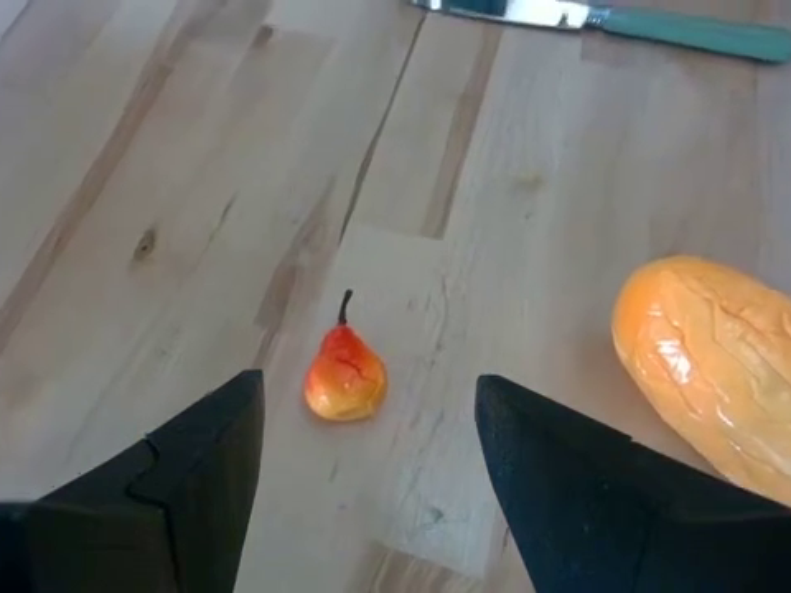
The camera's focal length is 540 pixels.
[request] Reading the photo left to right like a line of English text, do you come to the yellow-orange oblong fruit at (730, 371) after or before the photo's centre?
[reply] after
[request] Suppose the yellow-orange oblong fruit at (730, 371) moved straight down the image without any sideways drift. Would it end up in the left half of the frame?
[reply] no
